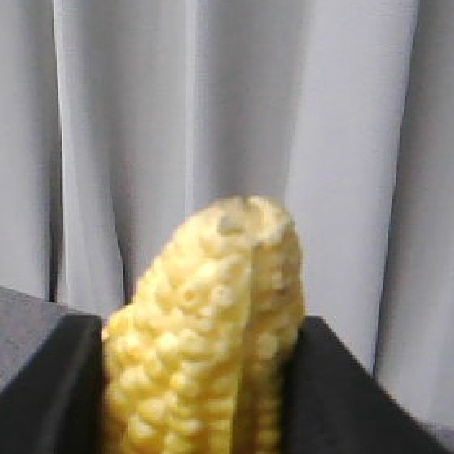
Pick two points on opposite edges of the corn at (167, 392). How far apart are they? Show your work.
True size ≈ 2.0 cm
Edges: (106, 389), (279, 398)
Size in the image = √((279 − 106)² + (398 − 389)²) = 173 px
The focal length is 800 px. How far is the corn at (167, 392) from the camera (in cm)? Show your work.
Depth = focal length × true size / size in the image = 800 × 2.0 / 173 = 9.2 cm
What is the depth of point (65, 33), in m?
0.70
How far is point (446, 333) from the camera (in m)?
0.68
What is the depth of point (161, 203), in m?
0.75
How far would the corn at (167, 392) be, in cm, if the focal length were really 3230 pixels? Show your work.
Depth = focal length × true size / size in the image = 3230 × 2.0 / 173 = 37.3 cm
